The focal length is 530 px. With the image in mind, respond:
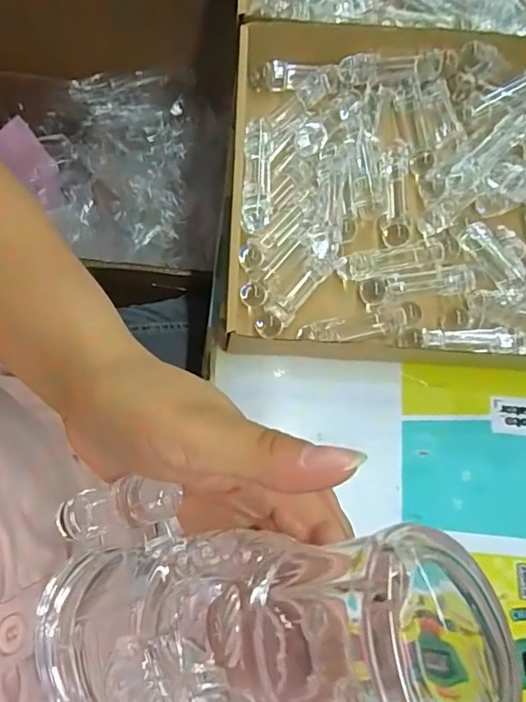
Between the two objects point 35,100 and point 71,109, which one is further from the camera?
point 35,100

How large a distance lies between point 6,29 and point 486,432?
863 millimetres

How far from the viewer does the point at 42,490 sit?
0.267 meters

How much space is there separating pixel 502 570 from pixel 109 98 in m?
0.765

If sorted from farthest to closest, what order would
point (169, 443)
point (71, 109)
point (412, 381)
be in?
point (71, 109), point (412, 381), point (169, 443)

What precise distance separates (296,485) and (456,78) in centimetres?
43.9

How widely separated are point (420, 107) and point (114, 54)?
1.802 ft

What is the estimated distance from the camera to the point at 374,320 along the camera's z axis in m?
0.432

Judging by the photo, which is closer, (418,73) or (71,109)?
(418,73)

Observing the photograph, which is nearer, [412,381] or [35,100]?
[412,381]

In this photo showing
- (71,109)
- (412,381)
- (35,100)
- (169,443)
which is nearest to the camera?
(169,443)

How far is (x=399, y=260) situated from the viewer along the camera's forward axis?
1.470 ft

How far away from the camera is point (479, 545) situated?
0.410 m

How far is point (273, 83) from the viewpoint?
46.9cm

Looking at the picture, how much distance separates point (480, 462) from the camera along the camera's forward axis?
425mm

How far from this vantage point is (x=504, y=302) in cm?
43.5

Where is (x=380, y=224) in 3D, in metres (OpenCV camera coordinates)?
(0.091, -0.105, 0.455)

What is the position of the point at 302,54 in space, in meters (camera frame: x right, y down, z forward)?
(0.028, -0.251, 0.455)

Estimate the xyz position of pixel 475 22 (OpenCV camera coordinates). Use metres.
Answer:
(0.170, -0.272, 0.464)

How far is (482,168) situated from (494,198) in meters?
0.026

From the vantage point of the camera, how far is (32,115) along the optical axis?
907mm

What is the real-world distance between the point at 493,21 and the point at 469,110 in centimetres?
7.2

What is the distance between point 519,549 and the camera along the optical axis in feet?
1.352
